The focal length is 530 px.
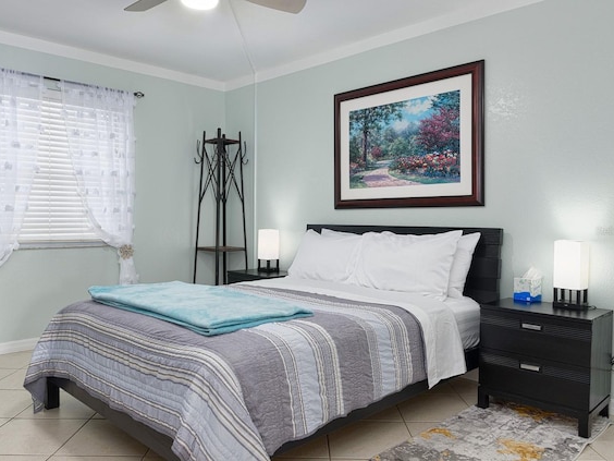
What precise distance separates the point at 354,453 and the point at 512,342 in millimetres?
1121

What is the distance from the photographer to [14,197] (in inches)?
163

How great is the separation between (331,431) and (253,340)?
58cm

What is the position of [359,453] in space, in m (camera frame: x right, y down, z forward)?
(0.25, 1.07, 2.54)

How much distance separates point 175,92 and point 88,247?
1.76 metres

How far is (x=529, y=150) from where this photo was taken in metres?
3.42

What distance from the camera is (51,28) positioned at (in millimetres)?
4045

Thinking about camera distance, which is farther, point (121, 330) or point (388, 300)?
point (388, 300)

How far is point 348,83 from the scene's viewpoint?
14.7ft

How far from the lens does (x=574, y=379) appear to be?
109 inches

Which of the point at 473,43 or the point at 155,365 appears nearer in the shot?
the point at 155,365

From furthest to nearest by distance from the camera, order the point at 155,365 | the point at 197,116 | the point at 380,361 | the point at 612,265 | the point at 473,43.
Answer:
the point at 197,116
the point at 473,43
the point at 612,265
the point at 380,361
the point at 155,365

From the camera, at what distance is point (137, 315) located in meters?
2.60

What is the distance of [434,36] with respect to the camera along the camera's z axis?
3.88m

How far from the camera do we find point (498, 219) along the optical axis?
11.7ft

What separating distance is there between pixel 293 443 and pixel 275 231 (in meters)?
2.87

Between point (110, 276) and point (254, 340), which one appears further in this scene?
point (110, 276)

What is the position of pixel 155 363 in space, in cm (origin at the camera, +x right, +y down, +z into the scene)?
(-63, 55, 215)

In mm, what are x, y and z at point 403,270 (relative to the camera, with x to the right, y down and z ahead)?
(632, 265, 3481)

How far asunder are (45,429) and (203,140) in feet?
11.0

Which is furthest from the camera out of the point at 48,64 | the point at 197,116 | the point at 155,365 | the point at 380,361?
the point at 197,116

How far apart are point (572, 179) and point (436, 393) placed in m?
1.57

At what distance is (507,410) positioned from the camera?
3.11m
